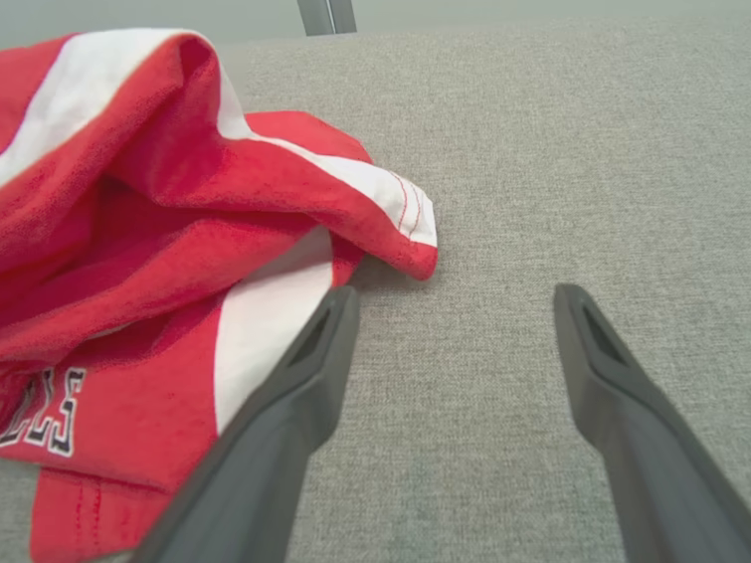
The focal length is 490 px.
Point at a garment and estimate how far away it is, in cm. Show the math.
Position in the image: (51, 233)
Edge pixels: (119, 30), (119, 549)
Span in the image = 549 - 30 = 519 px
Real span ≈ 14.6 cm
Depth = focal length * real span / span in the image = 490 * 14.6 / 519 = 13.8 cm
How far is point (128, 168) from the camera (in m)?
0.147
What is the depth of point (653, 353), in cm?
16.2
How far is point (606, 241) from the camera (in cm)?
19.5
